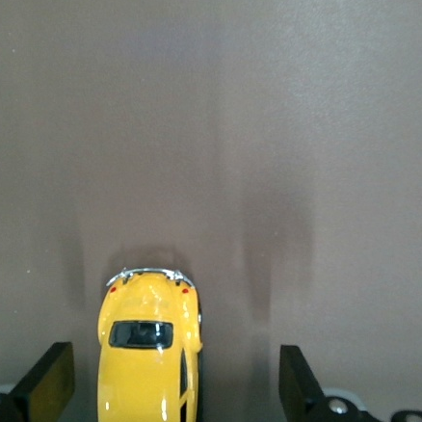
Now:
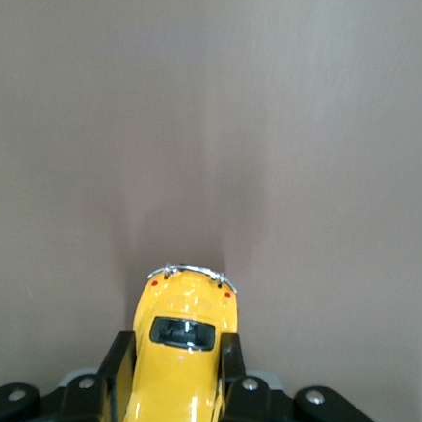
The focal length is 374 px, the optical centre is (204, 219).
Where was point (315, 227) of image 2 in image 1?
[346, 193]
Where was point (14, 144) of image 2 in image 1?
[8, 103]
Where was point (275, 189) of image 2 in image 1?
[299, 150]
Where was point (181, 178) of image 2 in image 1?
[193, 139]
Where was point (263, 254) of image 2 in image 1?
[286, 225]
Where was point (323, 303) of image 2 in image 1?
[354, 281]
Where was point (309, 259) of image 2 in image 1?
[339, 230]
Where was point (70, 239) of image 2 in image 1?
[70, 209]
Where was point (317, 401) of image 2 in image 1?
on the gripper
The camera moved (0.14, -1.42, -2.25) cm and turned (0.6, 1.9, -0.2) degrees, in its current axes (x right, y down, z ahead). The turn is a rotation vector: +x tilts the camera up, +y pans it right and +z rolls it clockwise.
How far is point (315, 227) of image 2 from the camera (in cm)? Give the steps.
In image 1: (346, 193)
Lens distortion: small
With the camera's turn undone = (346, 193) rotated by (-0.6, -1.9, 0.2) degrees = (332, 198)
Shift in y = 198 − 227 = -29 px
Pixels from centre = 198 − 219 = -21 px
Depth = (focal length × move down − pixels from centre × move ahead) ÷ shift = (374 × (-1.42) − (-21) × (-2.25)) ÷ (-29) = (-531.08 − 47.25) ÷ (-29) = -578.33 ÷ (-29) = 19.9 cm
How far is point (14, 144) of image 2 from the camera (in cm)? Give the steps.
In image 1: (8, 103)
Lens distortion: small
With the camera's turn undone = (8, 103) rotated by (-0.6, -1.9, 0.2) degrees = (-7, 104)
Shift in y = 104 − 144 = -40 px
Pixels from centre = 104 − 219 = -115 px
Depth = (focal length × move down − pixels from centre × move ahead) ÷ shift = (374 × (-1.42) − (-115) × (-2.25)) ÷ (-40) = (-531.08 − 258.75) ÷ (-40) = -789.83 ÷ (-40) = 19.7 cm
